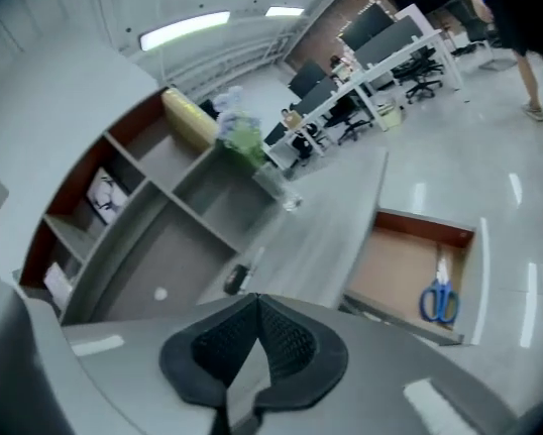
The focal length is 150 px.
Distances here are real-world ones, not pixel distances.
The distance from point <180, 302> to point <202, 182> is 0.451 m.
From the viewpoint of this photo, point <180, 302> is 0.454 m away.
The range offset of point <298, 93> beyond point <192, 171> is 1.586 m.
